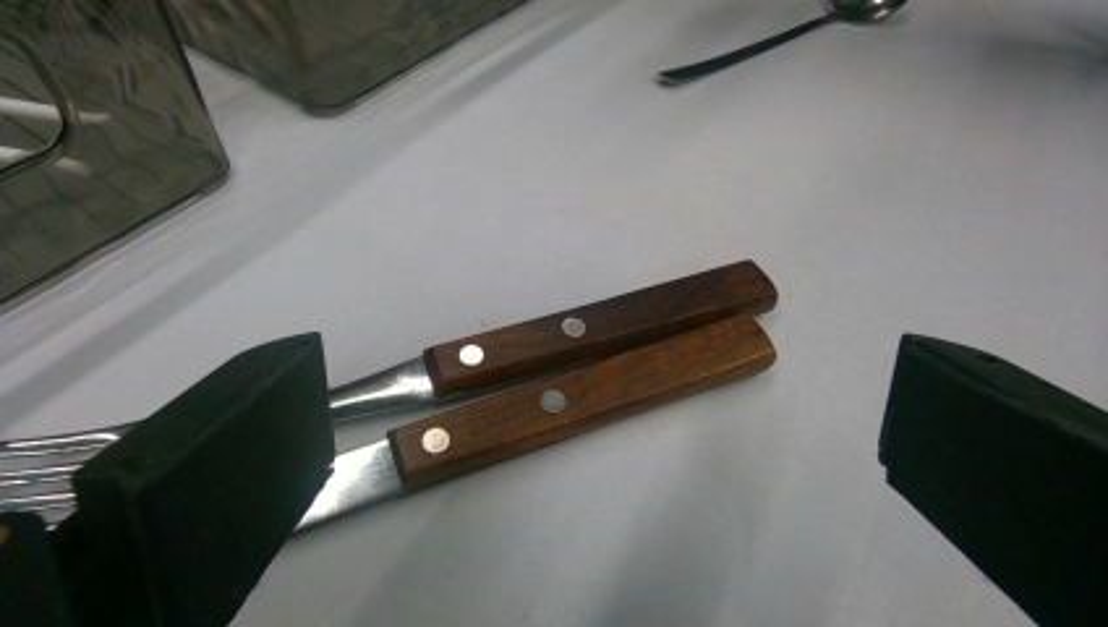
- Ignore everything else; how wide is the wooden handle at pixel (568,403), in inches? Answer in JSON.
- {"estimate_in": 0.5}
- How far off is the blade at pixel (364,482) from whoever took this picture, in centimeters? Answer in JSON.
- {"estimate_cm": 12.2}
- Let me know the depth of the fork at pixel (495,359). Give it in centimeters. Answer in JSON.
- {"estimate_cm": 13.8}
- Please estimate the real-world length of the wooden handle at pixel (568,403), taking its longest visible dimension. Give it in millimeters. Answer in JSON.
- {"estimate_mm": 98}
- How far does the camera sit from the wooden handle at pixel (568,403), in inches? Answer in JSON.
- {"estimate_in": 5.2}
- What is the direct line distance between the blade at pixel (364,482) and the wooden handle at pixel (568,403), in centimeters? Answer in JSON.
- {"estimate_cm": 4.8}
